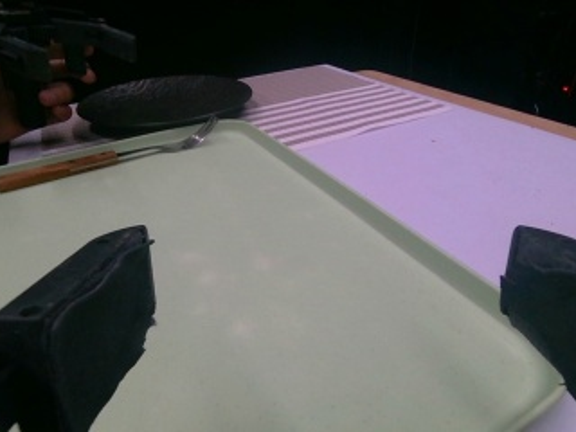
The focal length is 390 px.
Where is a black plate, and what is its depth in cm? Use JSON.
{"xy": [153, 103], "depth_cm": 49.4}
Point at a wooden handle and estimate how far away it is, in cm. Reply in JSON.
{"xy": [15, 180], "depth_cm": 32.6}
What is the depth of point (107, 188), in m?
0.33
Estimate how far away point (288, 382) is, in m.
0.17
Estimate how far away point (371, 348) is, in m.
0.18
